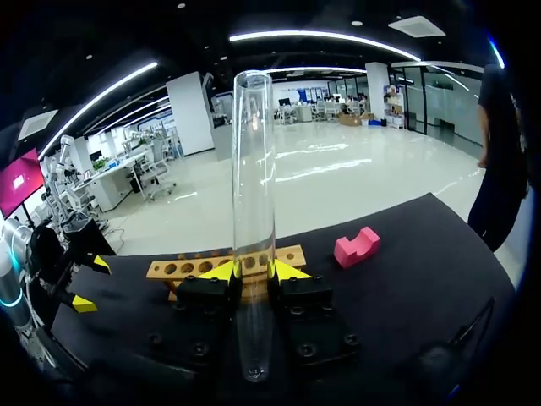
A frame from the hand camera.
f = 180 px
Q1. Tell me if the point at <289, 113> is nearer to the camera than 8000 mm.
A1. Yes

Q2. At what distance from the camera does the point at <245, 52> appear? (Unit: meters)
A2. I'd estimate 3.506 m.

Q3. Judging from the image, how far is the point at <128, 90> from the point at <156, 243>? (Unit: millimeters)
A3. It comes to 4623 mm.

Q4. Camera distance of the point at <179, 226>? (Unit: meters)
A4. Maybe 1.902 m.

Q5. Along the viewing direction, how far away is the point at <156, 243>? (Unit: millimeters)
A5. The point at <156, 243> sits about 1668 mm away.

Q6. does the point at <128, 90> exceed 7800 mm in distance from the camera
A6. No

